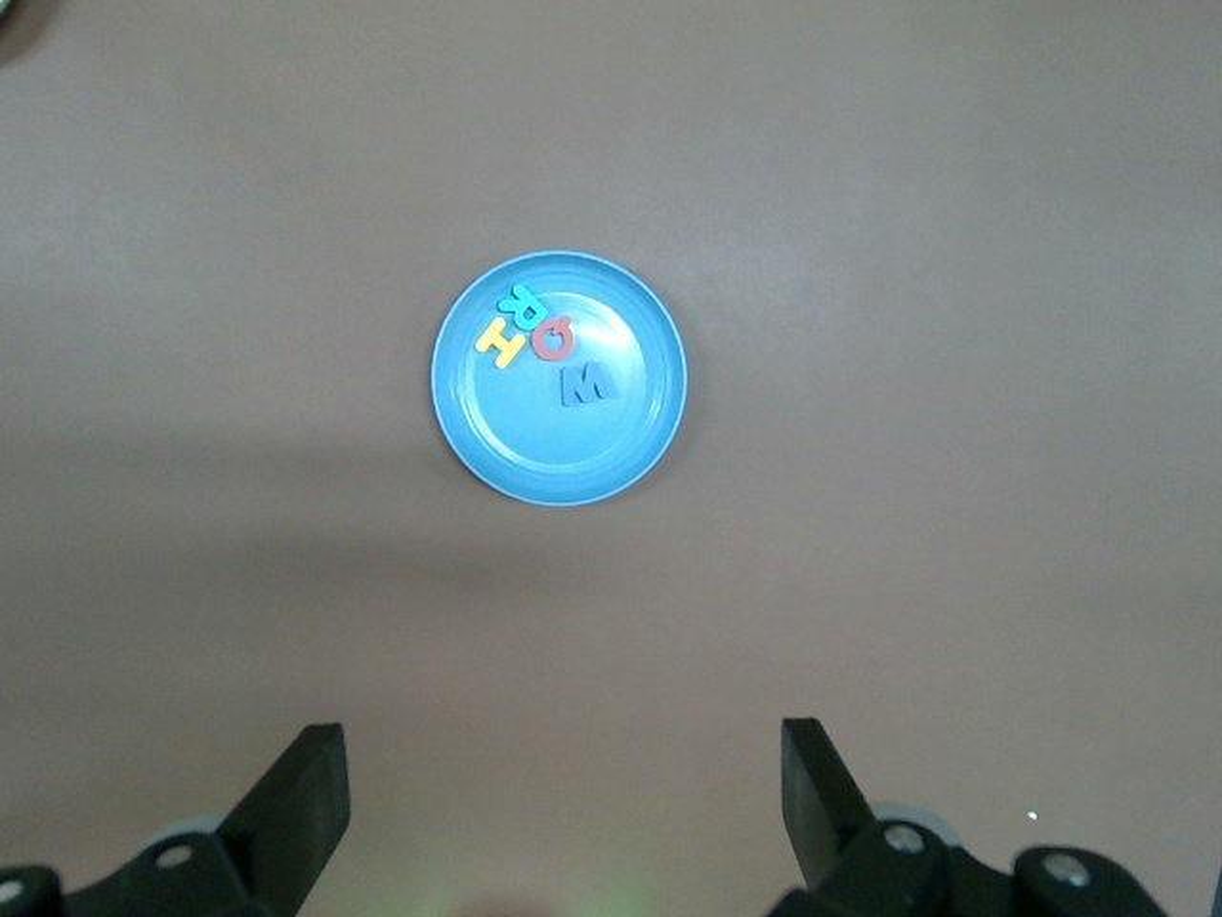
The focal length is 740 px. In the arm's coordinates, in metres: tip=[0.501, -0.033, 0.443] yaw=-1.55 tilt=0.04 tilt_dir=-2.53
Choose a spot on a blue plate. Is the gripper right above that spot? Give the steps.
Blue plate: at (573, 449)
Where the gripper would land: (584, 455)
Offset right in the image ≈ -0.009 m
Offset up in the image ≈ 0.004 m
Image right, in the arm's axes = (cos(yaw), sin(yaw)) = (cos(-1.55), sin(-1.55)) = (0.021, -1.000)
Image up, in the arm's axes = (-sin(yaw), cos(yaw)) = (1.000, 0.021)
Move = offset right × image right + offset up × image up = -0.009 × (0.021, -1.000) + 0.004 × (1.000, 0.021) = (0.004, 0.009) m
Target = tip + move = (0.501, -0.033) + (0.004, 0.009) = (0.505, -0.024) m
Length of the move = √(0.004² + 0.009²) = 0.010 m
Lined up (within 0.02 m)? 0.010 < 0.02, so yes
